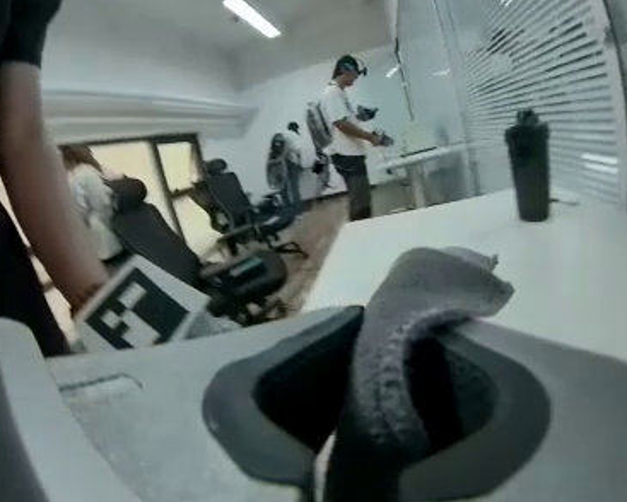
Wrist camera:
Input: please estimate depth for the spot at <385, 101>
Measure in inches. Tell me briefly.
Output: Measured from the camera, the spot at <385, 101> is 135.1 in away.
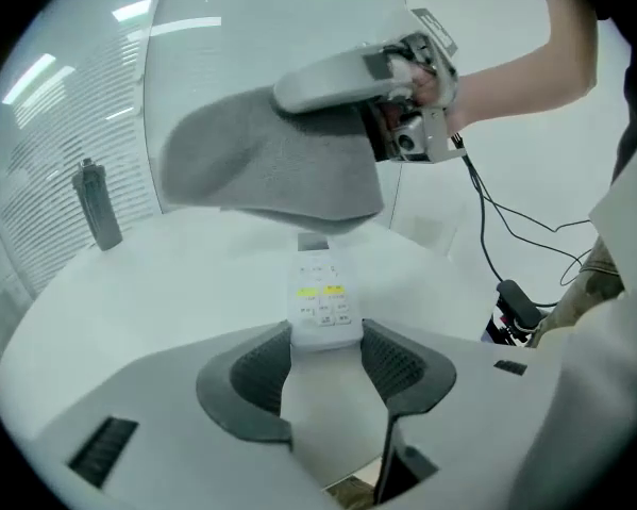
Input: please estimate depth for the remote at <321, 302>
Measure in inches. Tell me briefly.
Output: Measured from the camera, the remote at <321, 302> is 4.1 in away.
